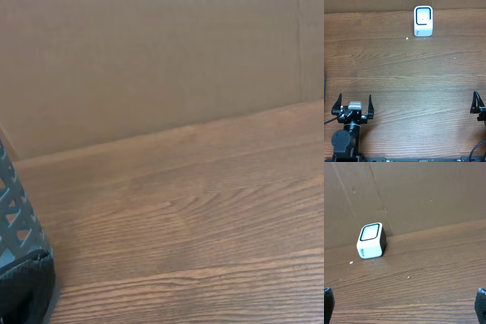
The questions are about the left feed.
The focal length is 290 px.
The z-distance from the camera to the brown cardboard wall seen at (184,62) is 58 centimeters.
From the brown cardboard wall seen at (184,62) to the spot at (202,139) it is 16 centimeters.
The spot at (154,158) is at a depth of 54 centimeters.
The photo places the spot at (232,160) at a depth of 46 centimeters.
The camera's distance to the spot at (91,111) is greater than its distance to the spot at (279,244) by 37 centimeters.
